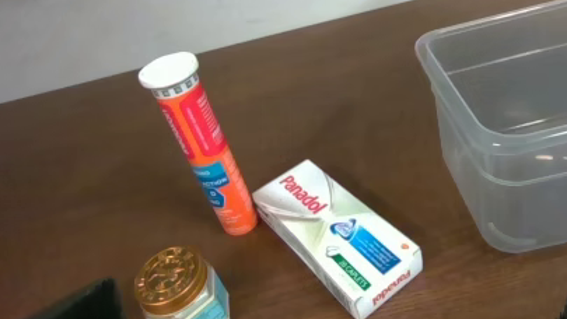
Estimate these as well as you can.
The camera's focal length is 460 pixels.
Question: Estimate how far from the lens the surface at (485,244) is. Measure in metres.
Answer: Close to 0.275 metres.

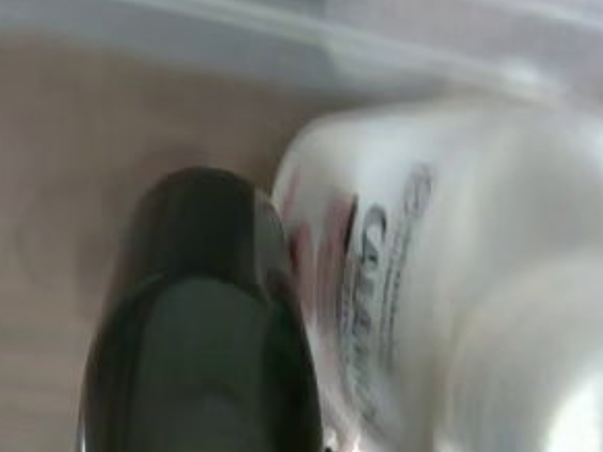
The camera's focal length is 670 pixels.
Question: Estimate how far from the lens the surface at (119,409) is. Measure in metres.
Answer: Close to 0.076 metres.

